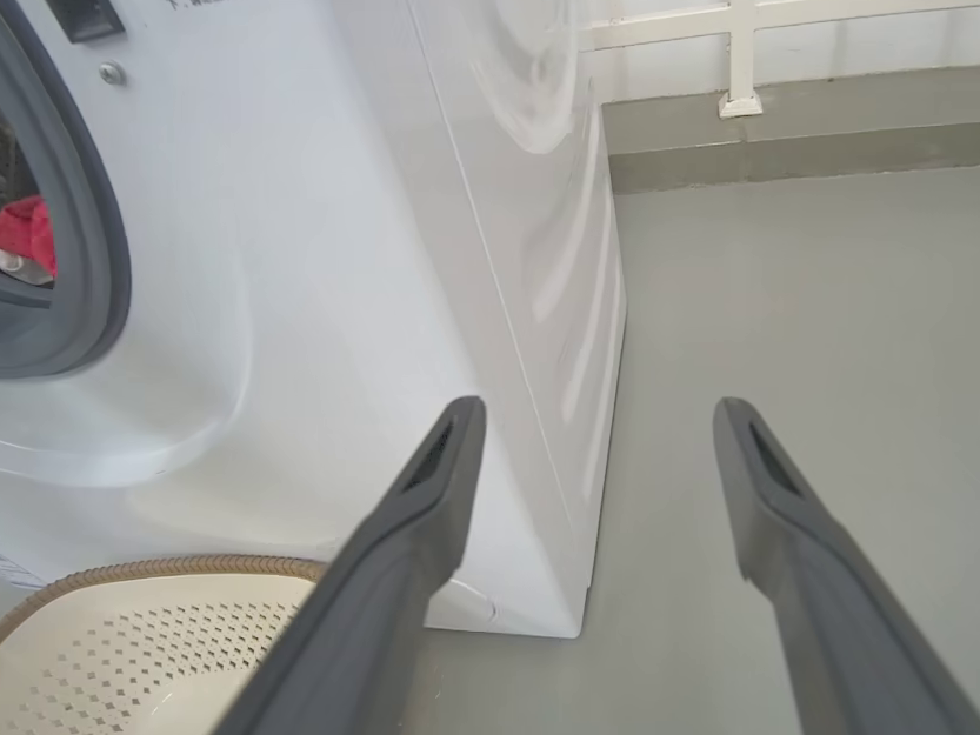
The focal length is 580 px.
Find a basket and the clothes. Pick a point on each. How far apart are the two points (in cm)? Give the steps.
Basket: pixel (158, 640), depth ≈ 43.2 cm
Clothes: pixel (21, 233), depth ≈ 34.0 cm
Offset across the image ≈ 30.0 cm
Depth offset = 43.2 - 34.0 = 9.2 cm
Straight-line distance = √(offset across the image² + depth offset²) = √(30.0² + 9.2²) = 31.4 cm
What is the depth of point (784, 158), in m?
0.900
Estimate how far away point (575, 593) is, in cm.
40.3
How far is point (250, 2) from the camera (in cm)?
15.1
